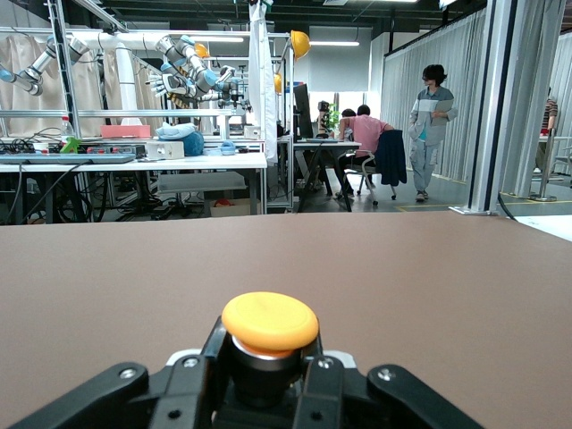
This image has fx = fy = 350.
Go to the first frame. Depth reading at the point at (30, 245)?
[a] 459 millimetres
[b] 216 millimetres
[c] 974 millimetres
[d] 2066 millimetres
a
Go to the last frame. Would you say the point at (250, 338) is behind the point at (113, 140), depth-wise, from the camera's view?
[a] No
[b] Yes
a
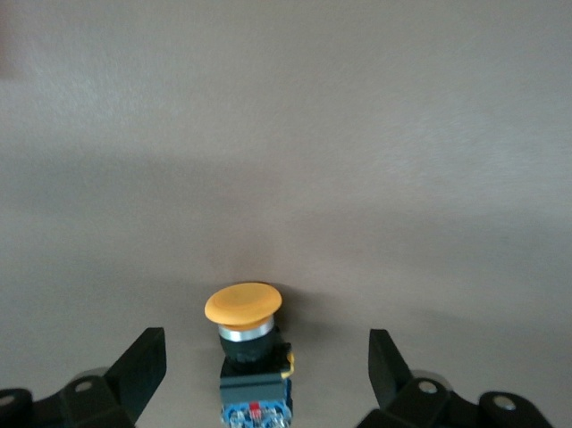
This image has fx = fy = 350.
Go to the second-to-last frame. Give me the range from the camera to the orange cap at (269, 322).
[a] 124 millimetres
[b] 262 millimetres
a
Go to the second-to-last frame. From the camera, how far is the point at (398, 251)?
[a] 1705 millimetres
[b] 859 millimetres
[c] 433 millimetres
c
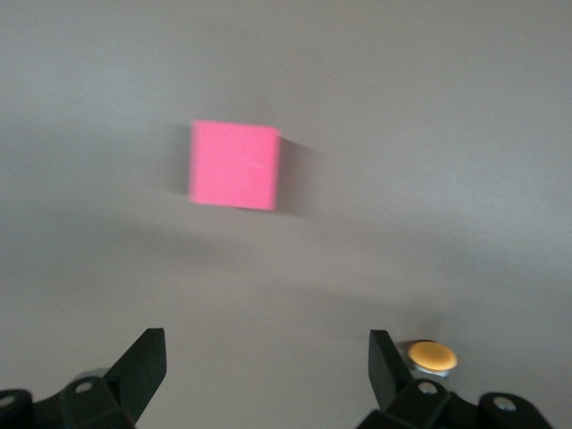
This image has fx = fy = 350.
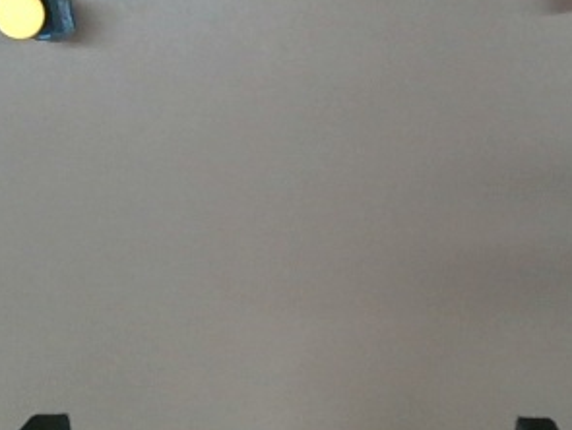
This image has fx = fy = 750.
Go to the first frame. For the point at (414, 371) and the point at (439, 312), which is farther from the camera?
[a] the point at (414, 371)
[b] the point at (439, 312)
b
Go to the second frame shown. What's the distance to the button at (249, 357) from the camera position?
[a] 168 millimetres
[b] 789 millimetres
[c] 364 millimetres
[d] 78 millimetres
a
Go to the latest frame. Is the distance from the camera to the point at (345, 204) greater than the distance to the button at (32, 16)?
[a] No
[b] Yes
b
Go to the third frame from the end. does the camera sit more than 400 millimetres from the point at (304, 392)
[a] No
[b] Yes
a
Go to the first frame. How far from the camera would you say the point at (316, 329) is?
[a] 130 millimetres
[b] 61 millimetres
a
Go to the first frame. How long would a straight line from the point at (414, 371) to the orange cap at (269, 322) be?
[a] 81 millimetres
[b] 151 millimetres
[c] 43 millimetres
b
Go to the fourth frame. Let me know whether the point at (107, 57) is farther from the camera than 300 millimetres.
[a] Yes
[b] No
a
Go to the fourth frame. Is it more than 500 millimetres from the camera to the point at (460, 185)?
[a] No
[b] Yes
b
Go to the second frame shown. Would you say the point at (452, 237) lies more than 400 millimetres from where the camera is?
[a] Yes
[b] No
b
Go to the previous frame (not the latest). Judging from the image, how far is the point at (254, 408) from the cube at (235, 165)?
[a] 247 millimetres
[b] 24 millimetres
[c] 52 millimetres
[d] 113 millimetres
a
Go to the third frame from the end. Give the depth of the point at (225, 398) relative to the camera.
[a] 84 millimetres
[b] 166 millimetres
b
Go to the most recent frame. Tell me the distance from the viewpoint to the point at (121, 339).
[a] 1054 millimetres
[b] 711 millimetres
b
